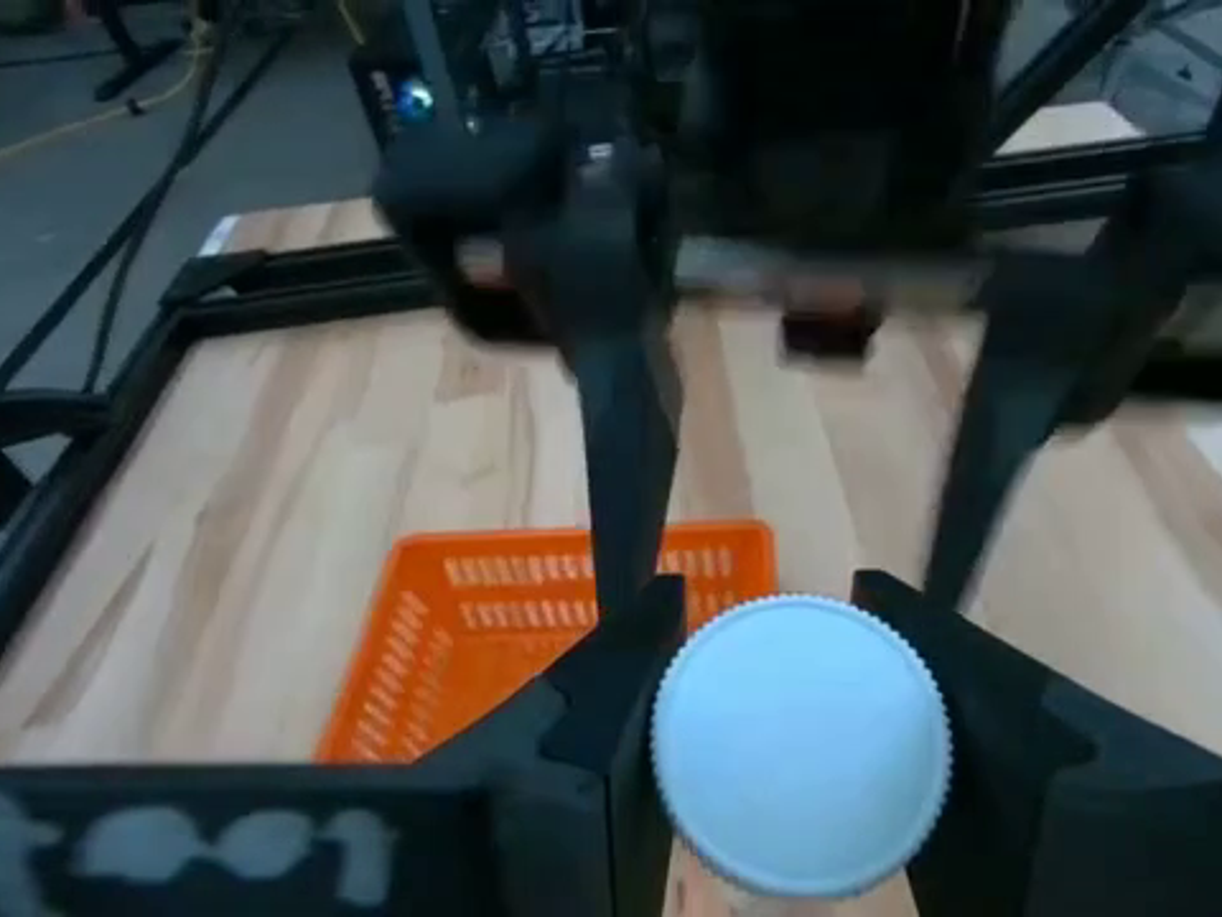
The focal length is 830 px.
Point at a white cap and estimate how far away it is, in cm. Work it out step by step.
Position in the image: (803, 737)
Edges: (653, 746), (948, 746)
Apparent size = 948 - 653 = 295 px
Physical size ≈ 2.5 cm
Depth = focal length * physical size / apparent size = 830 * 2.5 / 295 = 7.0 cm
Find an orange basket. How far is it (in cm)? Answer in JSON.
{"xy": [484, 594], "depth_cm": 34.5}
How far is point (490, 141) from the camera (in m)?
0.166
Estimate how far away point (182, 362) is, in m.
0.542
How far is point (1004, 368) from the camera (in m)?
0.148
